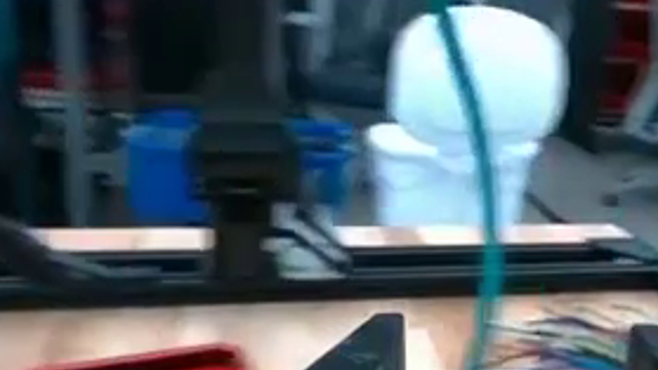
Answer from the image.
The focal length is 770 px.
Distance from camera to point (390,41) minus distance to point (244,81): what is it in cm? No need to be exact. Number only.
309
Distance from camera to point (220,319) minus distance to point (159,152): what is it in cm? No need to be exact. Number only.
-146
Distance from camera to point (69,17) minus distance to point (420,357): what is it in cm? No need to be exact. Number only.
187
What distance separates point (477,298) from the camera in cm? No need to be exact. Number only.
62
